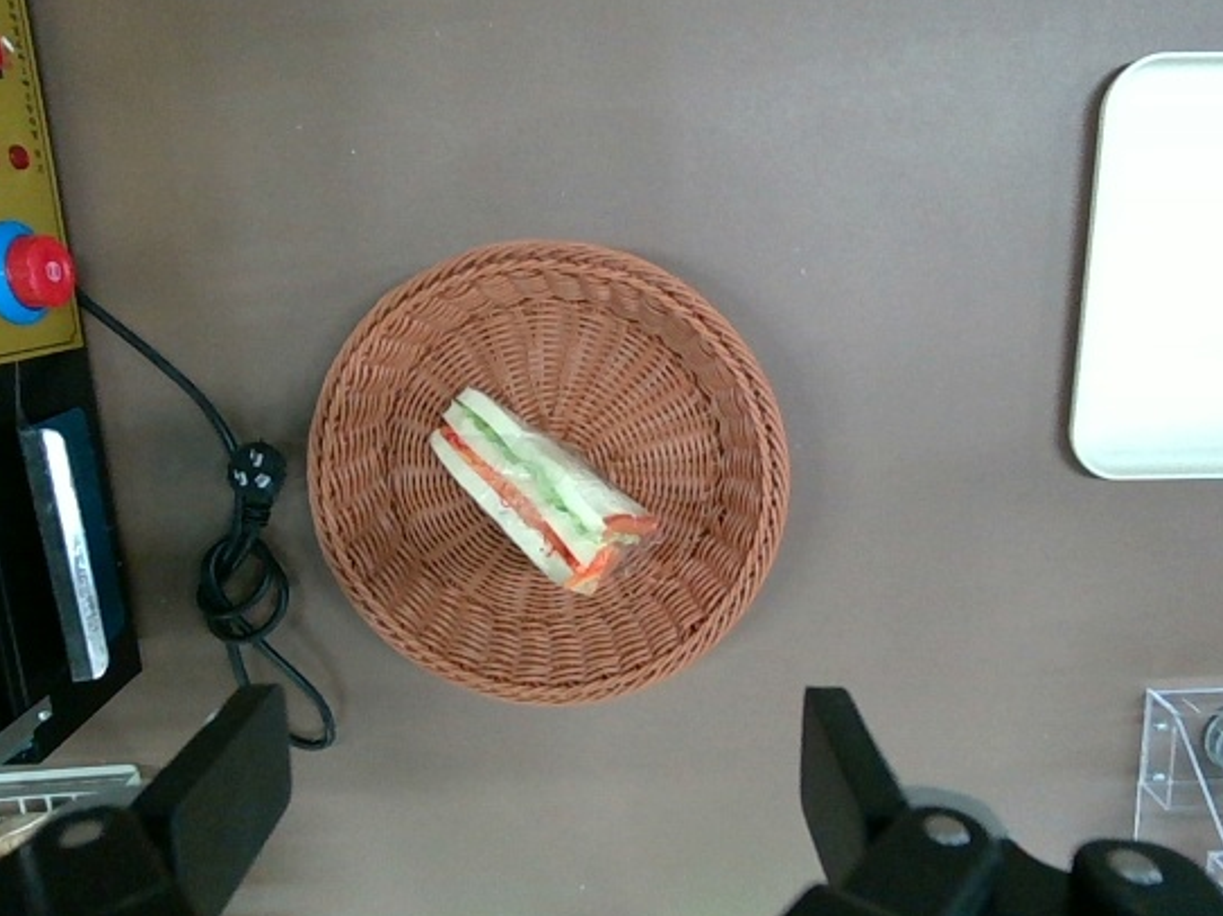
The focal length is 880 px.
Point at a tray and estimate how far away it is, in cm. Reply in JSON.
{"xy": [1208, 269], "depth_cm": 55.2}
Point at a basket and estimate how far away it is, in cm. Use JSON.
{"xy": [375, 517], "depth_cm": 56.8}
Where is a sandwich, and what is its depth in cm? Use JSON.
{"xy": [542, 490], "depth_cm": 48.9}
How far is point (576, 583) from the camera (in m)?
0.463
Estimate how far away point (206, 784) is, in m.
0.116
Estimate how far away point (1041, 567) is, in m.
0.599
